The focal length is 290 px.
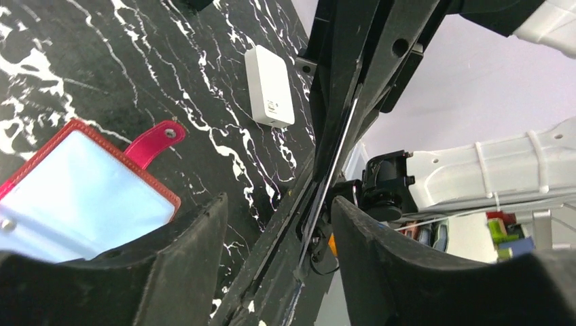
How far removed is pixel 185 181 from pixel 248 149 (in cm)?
10.8

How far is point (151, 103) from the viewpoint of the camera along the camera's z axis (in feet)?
0.864

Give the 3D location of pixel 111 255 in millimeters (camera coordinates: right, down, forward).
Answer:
(-42, 22, 72)

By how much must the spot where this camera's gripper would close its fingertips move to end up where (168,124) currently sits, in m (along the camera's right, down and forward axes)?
(-0.086, -0.050, 0.077)

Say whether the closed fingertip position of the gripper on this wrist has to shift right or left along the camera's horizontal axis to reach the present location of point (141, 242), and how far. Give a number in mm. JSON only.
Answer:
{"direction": "left", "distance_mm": 39}

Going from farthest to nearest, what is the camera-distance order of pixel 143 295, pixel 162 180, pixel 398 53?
pixel 162 180
pixel 398 53
pixel 143 295

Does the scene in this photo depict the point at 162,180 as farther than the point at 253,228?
No

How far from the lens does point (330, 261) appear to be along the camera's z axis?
46.6cm

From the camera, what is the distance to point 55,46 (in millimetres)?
208

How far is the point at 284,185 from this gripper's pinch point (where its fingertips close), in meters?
0.263

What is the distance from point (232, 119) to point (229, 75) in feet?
0.193

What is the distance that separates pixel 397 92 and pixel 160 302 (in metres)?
0.188

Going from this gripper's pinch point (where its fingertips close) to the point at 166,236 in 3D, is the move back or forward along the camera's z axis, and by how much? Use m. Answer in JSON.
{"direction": "back", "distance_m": 0.060}

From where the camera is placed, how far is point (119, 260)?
0.215ft

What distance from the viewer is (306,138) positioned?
0.493 m

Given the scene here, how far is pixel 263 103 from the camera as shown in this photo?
1.231 feet

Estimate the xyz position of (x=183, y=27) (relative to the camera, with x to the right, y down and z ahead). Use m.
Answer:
(-0.108, -0.150, 0.316)

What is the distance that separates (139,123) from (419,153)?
34.1 centimetres

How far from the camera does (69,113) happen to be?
0.206m

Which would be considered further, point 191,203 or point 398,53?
point 191,203

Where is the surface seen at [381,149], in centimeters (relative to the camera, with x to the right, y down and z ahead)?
(24.1, -4.1, 71.7)

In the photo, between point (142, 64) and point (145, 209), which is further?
point (142, 64)

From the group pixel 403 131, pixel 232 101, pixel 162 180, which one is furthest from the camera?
pixel 403 131

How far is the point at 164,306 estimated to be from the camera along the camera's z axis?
0.233 feet

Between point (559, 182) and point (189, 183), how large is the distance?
0.388 meters

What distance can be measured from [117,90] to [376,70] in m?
0.204

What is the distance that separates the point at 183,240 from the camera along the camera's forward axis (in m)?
0.087
